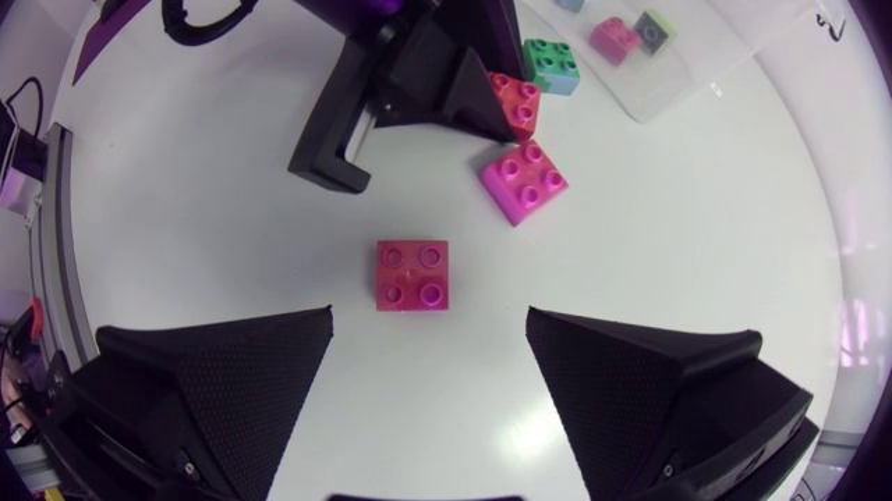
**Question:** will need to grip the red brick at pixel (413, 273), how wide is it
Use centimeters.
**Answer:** The red brick at pixel (413, 273): about 3.2 centimetres.

